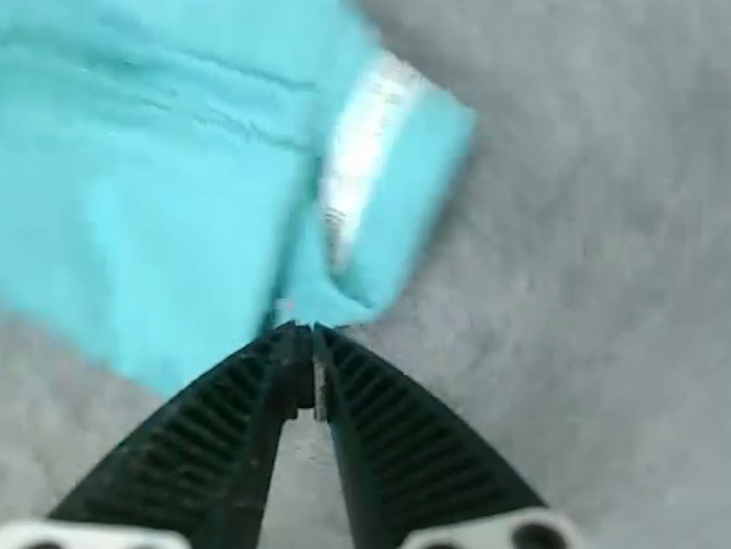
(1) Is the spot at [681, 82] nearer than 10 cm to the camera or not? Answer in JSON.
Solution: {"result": false}
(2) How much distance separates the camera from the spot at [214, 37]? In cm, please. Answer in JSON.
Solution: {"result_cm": 15.7}
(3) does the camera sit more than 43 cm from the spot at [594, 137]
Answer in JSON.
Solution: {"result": false}
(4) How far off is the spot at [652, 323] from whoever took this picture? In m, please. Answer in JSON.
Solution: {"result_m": 0.217}
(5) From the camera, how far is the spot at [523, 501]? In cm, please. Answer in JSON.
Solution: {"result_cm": 8.6}
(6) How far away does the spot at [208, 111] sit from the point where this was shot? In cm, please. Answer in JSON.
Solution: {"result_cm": 16.2}
